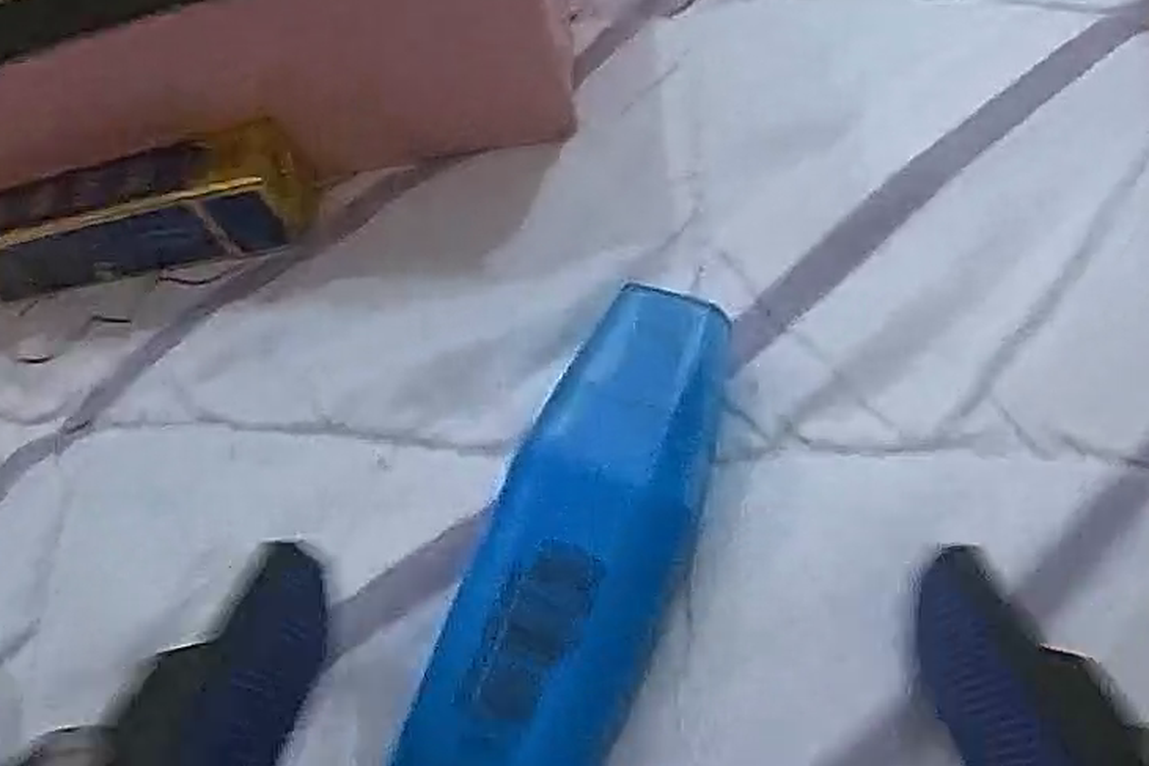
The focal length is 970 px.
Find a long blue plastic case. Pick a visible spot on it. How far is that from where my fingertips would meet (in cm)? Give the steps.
Where the fingertips would meet: pixel (623, 579), depth ≈ 12.9 cm
Long blue plastic case: pixel (547, 670), depth ≈ 11.3 cm
Ahead = object depth - fingertip depth = 11.3 - 12.9 = -1.6 cm
Right of the fingertips ≈ -0.9 cm
Down from the fingertips ≈ 0.7 cm
Straight-line distance = √(ahead² + right² + down²) = √((-1.6)² + (-0.9)² + 0.7²) = 2.0 cm
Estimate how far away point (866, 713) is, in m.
0.116
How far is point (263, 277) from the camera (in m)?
0.168
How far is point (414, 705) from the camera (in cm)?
11.6
